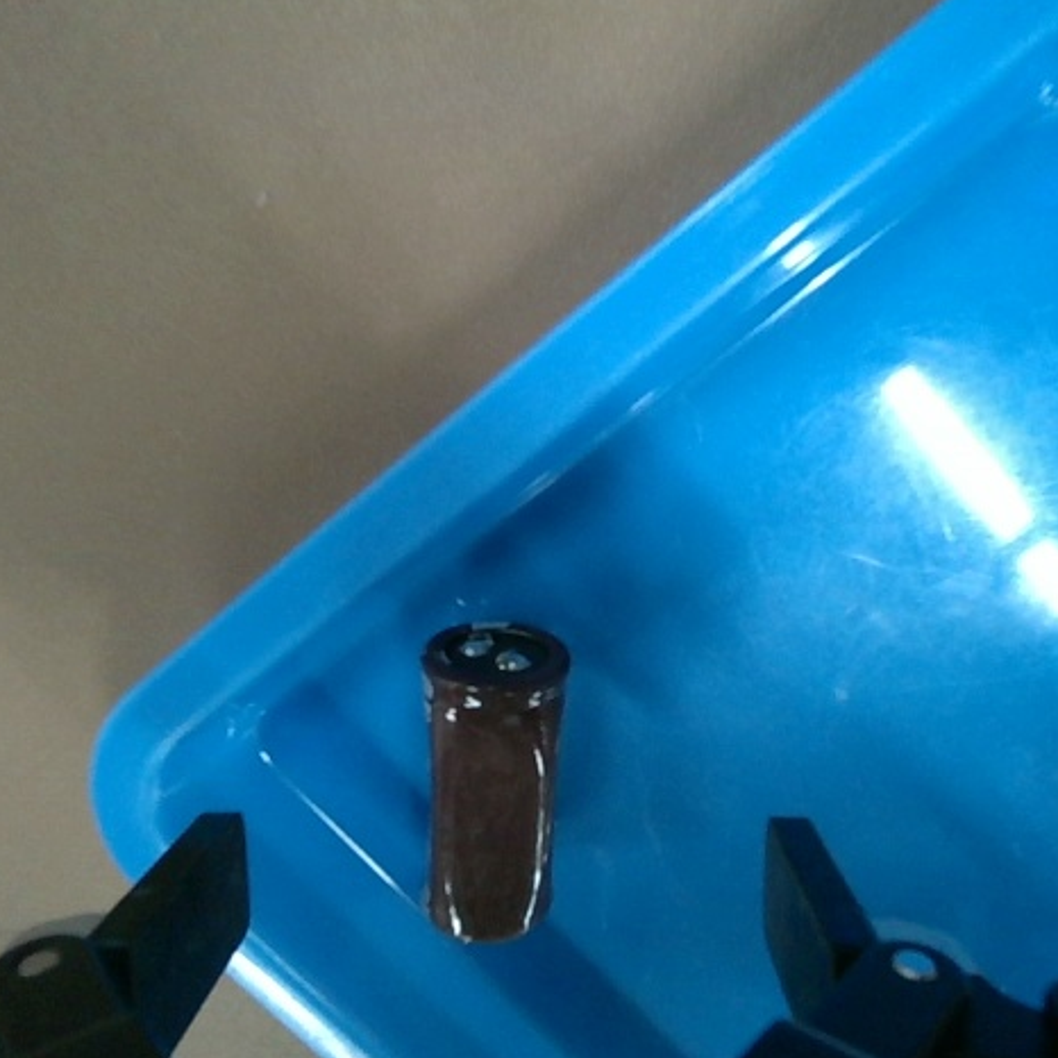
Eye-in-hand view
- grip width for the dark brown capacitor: 2.3 cm
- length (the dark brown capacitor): 6.5 cm
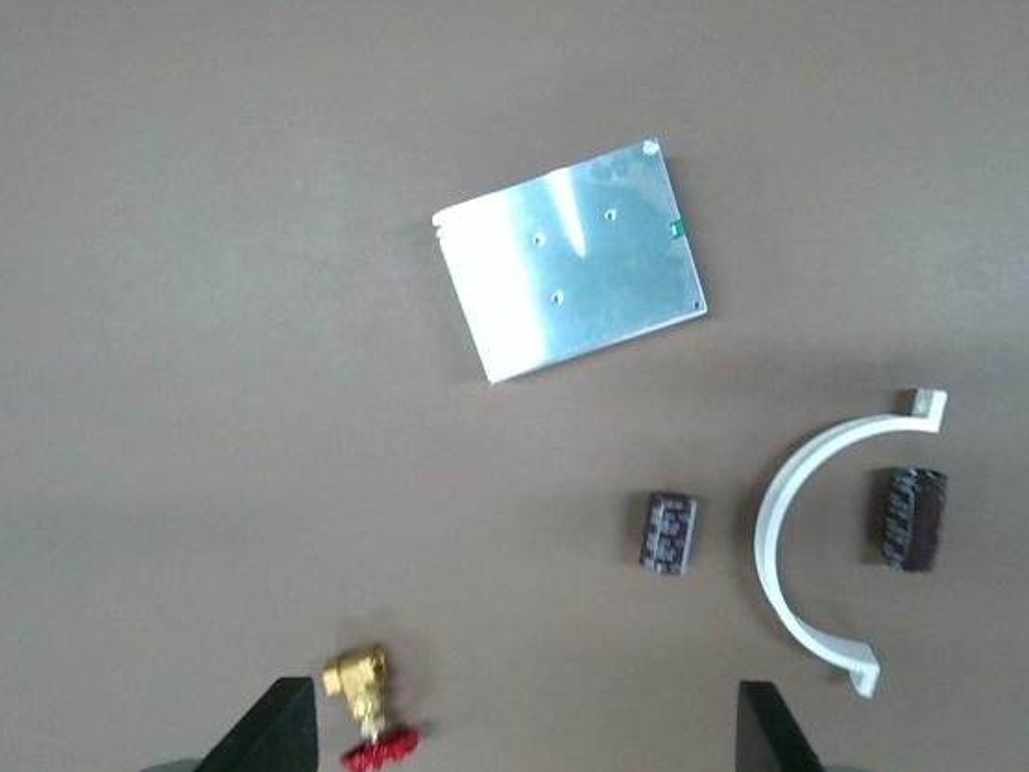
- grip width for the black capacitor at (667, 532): 3.1 cm
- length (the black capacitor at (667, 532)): 5.0 cm
